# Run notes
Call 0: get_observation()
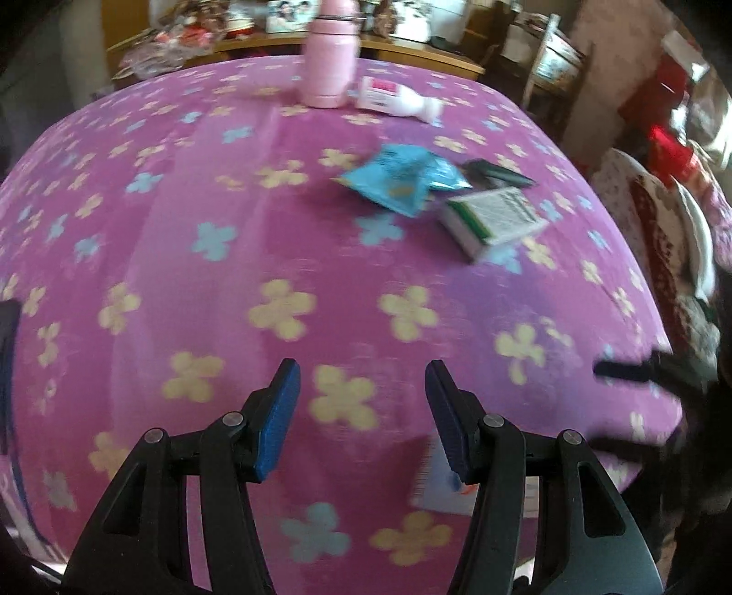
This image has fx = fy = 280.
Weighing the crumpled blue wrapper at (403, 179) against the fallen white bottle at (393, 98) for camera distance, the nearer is the crumpled blue wrapper.
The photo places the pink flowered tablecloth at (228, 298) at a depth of 7 inches.
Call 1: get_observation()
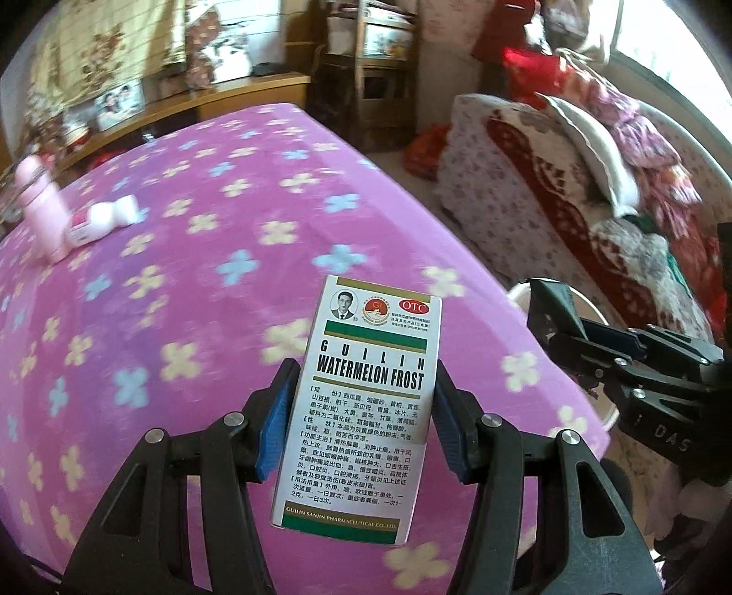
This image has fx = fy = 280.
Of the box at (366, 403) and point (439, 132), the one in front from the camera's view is the box at (366, 403).
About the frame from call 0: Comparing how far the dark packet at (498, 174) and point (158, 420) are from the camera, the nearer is point (158, 420).
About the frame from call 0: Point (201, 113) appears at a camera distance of 11 inches.
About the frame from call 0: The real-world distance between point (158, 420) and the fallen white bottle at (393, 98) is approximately 16 inches.
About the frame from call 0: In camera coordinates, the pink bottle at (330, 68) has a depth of 10 inches.
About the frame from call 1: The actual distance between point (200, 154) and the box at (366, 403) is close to 20 inches.
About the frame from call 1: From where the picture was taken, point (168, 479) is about 2 inches away.
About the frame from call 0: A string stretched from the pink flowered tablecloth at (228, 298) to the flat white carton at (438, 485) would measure 7 inches.
